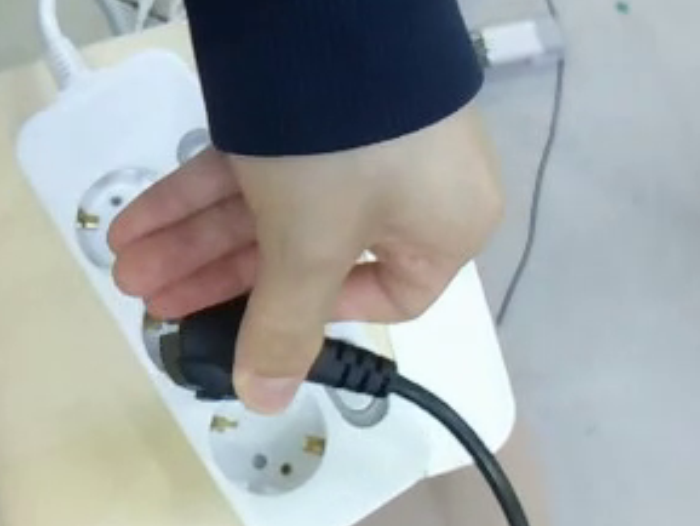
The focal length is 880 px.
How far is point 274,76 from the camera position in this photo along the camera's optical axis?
0.177m

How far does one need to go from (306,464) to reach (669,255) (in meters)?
1.255

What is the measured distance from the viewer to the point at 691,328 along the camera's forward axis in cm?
141.3

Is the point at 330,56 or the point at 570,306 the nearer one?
the point at 330,56

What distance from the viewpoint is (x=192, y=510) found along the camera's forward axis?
1.023 ft

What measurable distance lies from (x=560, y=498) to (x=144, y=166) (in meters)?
1.200

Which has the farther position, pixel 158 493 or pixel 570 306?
pixel 570 306

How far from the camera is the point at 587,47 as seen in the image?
1465mm

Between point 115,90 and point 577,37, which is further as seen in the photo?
point 577,37

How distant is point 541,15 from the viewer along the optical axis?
57.58 inches

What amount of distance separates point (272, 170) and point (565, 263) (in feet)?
4.155

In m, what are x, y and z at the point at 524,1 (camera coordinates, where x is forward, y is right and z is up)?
(1.464, 0.310, 0.451)

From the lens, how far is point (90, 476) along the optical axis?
30.8 cm

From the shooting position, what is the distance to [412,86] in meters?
0.181

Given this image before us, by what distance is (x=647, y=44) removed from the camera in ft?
4.871

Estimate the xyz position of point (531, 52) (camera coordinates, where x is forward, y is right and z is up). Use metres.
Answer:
(1.384, 0.300, 0.340)

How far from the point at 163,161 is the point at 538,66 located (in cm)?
125.1
